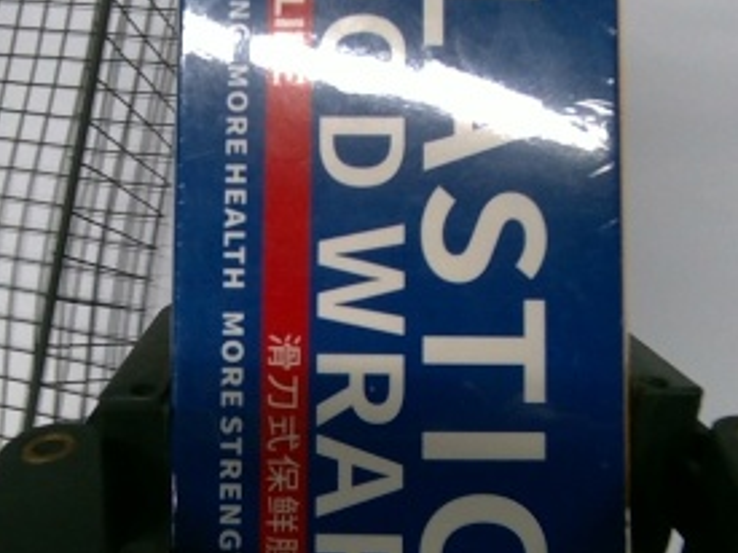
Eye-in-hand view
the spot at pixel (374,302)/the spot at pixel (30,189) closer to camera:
the spot at pixel (374,302)
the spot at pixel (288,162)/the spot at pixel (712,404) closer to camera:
the spot at pixel (288,162)
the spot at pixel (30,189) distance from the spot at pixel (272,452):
24.3 cm
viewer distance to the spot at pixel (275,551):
5.6 cm
